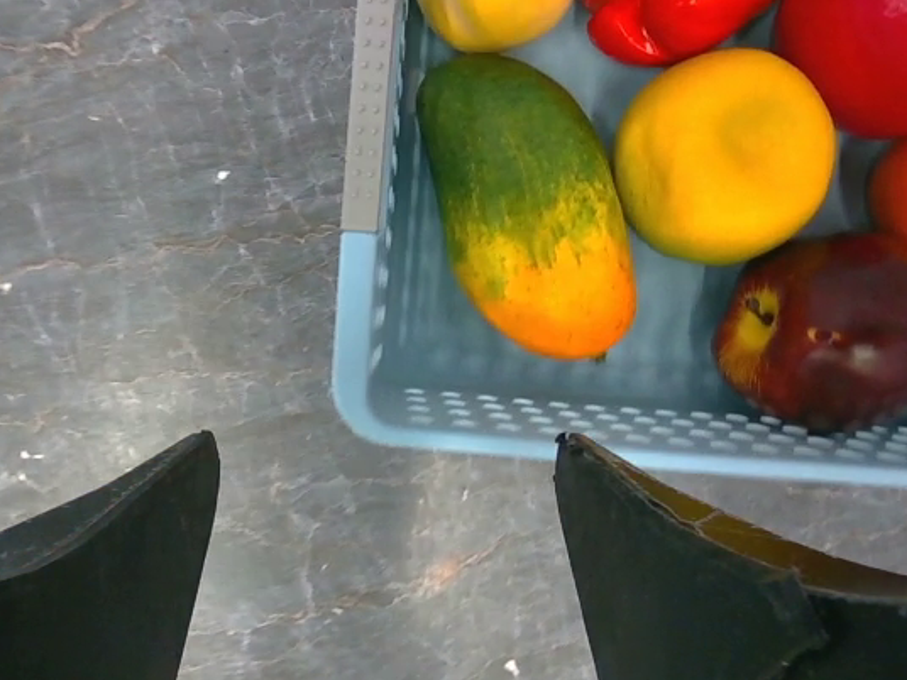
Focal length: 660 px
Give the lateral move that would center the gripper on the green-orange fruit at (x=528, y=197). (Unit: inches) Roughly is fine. Maybe 2 inches to the right.
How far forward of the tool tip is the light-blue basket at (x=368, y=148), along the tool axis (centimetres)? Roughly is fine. 10 centimetres ahead.
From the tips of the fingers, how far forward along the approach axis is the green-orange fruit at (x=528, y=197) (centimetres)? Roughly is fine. Around 11 centimetres to go.
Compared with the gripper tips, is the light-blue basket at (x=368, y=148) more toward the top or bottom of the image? The light-blue basket at (x=368, y=148) is closer to the top edge than the gripper tips.
